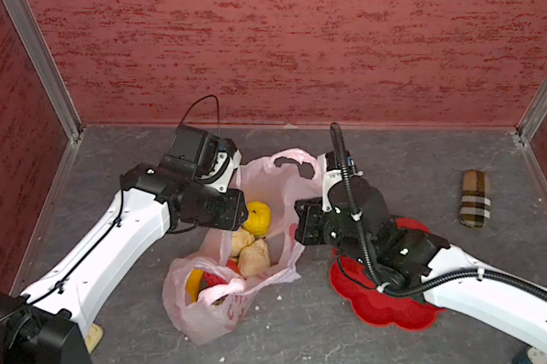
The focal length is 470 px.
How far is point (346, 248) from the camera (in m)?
0.658
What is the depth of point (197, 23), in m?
1.033
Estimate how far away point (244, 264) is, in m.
0.935
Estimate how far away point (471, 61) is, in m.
1.112
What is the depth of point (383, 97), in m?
1.196
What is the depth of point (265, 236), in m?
1.006
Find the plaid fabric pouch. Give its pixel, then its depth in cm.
(476, 201), 105.6 cm
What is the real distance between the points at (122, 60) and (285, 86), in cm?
39.0
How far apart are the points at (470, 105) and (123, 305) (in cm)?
94.3
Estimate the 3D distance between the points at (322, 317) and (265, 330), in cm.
11.3
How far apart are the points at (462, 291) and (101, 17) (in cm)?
90.2
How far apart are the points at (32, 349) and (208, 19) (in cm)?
75.3
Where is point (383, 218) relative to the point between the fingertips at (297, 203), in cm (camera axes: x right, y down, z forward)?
10.5, 0.6, -20.0
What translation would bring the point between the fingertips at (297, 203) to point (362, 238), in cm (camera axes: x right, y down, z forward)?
7.5, 3.0, -21.4
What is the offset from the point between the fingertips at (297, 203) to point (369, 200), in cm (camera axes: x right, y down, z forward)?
8.3, -1.8, -22.2
